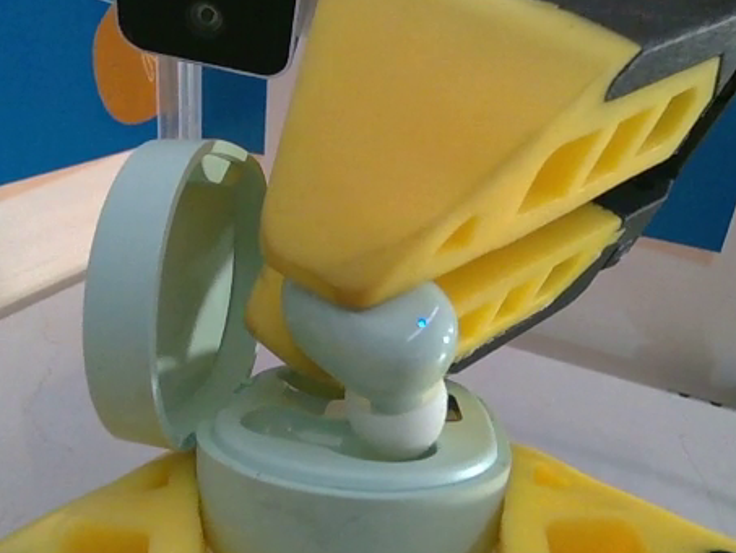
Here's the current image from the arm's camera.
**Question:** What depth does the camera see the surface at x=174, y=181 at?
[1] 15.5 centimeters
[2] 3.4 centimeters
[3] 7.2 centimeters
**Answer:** 3

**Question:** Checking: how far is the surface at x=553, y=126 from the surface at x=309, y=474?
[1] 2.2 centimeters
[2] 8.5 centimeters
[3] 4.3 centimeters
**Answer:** 3

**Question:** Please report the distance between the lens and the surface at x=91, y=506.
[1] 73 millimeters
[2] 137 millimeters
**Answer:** 1

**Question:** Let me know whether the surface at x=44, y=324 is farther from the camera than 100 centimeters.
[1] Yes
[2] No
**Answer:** 2

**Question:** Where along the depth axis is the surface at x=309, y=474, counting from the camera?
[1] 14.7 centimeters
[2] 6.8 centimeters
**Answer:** 2

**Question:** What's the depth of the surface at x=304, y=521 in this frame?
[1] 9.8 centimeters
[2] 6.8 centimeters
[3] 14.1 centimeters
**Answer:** 2

